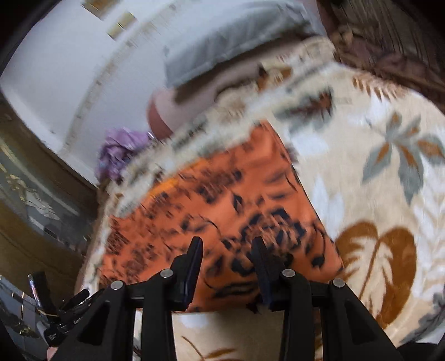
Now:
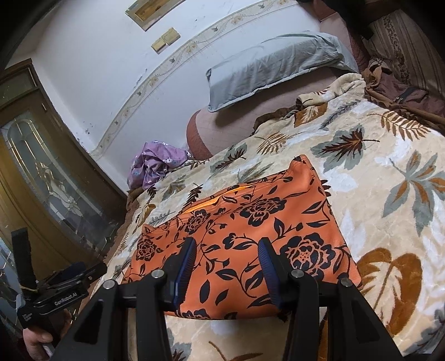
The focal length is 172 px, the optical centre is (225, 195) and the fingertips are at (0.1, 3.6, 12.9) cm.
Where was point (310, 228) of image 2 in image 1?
[274, 201]
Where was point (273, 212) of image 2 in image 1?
[231, 187]
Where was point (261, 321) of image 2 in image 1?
[230, 313]
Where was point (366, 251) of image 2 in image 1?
[346, 226]
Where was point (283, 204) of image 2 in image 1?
[242, 177]
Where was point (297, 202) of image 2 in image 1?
[258, 173]
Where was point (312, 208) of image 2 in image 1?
[275, 178]
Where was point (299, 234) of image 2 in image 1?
[260, 210]
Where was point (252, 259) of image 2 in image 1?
[212, 245]
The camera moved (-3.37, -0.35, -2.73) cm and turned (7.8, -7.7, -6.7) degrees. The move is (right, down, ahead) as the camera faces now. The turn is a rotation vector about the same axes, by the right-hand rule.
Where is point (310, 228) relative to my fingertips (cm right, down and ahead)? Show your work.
Same point in image 1: (274, 201)
Lens distortion: too large to triangulate
Depth by eye: about 18.6 cm
Right of the camera: about 10.2 cm
Down from the camera: about 3.9 cm
From the fingertips = (right, down, depth) - fingertips = (10.2, 3.9, 18.6) - (0.1, 3.6, 12.9) = (10.1, 0.3, 5.7) cm
If I closed now, would that point be between the fingertips? no
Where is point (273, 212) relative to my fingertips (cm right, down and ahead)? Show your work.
Same point in image 1: (231, 187)
Lens distortion: too large to triangulate
Depth by eye: about 24.4 cm
Right of the camera: about 7.0 cm
Down from the camera: about 2.5 cm
From the fingertips = (right, down, depth) - fingertips = (7.0, 2.5, 24.4) - (0.1, 3.6, 12.9) = (6.9, -1.1, 11.5) cm
If I closed now, would that point be between the fingertips? no
